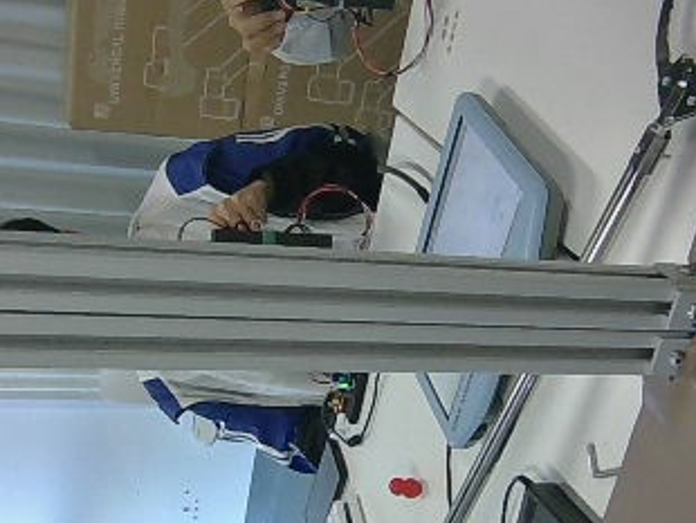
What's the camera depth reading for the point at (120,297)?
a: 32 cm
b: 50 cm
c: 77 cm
b
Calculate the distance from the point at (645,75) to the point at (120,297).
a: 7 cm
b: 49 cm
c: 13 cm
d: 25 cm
b
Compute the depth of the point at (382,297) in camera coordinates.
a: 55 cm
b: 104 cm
a
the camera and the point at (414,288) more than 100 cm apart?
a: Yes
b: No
b
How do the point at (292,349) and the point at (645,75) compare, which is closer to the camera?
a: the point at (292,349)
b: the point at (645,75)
a
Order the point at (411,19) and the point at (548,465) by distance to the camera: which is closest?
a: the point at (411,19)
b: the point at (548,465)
b
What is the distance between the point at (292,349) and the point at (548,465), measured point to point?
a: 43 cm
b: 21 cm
a
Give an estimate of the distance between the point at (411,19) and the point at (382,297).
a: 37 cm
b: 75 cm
b
